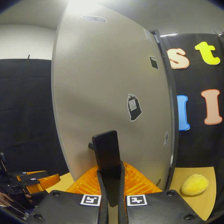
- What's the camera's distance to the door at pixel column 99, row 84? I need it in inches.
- approx. 5.6 inches
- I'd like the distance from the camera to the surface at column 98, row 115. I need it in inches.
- approx. 5.4 inches
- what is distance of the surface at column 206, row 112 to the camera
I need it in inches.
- approx. 25.4 inches
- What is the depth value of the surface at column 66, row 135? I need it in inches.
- approx. 4.3 inches
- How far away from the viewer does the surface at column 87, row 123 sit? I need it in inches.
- approx. 5.0 inches
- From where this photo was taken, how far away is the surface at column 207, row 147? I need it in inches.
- approx. 24.7 inches
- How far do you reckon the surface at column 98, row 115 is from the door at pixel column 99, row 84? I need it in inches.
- approx. 1.8 inches
